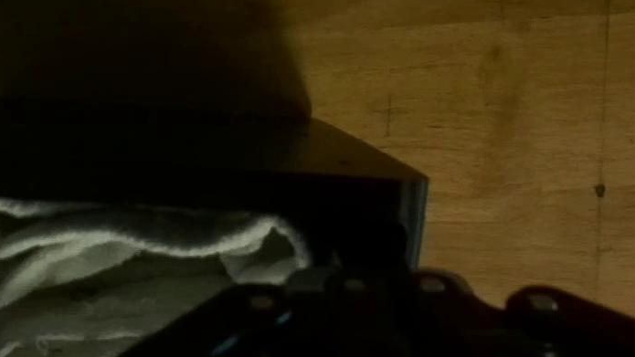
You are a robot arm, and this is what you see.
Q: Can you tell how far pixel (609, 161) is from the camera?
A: about 31.7 cm
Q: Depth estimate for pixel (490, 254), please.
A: about 31.8 cm
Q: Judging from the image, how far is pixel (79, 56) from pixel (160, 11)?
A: about 3.8 cm
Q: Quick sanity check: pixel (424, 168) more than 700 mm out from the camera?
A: no
